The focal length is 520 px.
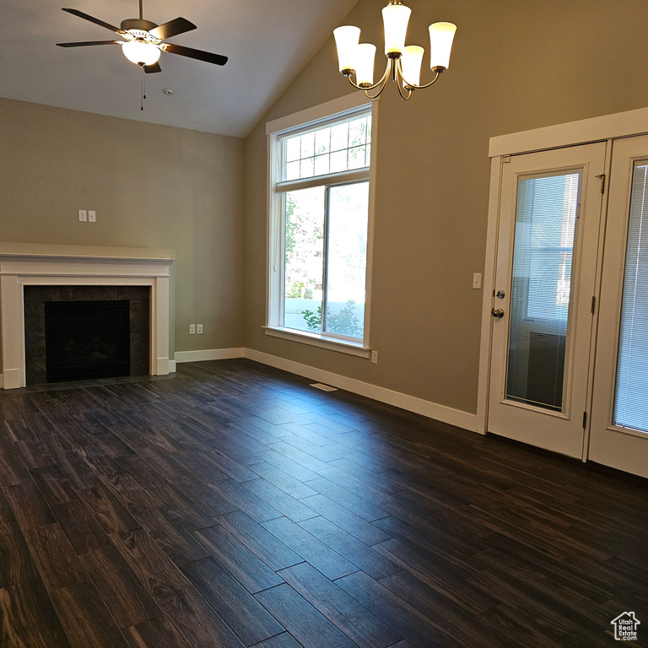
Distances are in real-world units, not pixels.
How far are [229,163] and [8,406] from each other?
12.6ft

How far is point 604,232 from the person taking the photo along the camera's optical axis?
3.21m

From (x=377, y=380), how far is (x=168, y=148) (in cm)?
373

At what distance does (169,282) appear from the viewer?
5.92 meters

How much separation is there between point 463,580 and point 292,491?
108 centimetres

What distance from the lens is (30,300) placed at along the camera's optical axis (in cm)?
517

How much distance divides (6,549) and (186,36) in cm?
447

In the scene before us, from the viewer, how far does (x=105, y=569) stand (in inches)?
82.5

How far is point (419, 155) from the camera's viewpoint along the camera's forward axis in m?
4.35

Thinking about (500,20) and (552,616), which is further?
(500,20)

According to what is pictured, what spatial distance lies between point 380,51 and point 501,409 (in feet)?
10.7

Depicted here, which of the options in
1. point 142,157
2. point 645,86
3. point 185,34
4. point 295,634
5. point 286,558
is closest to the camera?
point 295,634

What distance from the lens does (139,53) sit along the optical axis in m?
3.56

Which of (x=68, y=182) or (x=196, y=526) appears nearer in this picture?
(x=196, y=526)

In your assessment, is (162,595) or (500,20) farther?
(500,20)

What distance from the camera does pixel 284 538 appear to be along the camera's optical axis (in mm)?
2371

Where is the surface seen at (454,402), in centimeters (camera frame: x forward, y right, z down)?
(416, 104, 63)

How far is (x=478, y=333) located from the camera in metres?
3.95

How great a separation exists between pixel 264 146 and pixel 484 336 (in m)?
3.88

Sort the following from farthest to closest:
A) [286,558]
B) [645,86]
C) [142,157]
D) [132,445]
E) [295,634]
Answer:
[142,157]
[132,445]
[645,86]
[286,558]
[295,634]

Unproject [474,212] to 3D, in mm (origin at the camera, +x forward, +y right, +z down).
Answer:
(3947, 1137, -844)

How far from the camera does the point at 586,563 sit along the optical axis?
223cm

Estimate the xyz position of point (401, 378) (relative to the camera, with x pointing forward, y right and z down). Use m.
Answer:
(4.63, 0.68, 0.48)
